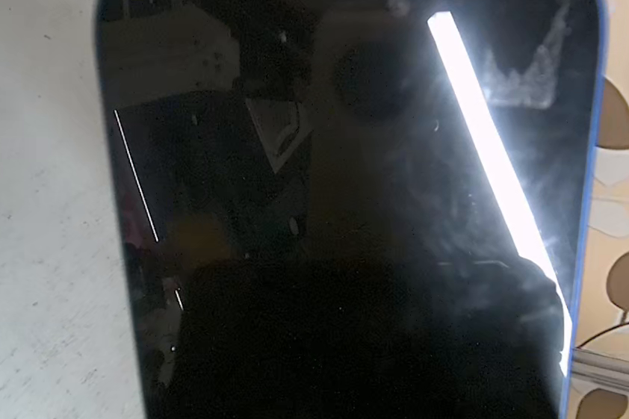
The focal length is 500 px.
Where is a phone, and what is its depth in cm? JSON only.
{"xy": [351, 92], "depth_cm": 7.7}
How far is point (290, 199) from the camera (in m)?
0.081
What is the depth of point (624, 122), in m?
0.541
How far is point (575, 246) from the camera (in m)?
0.081
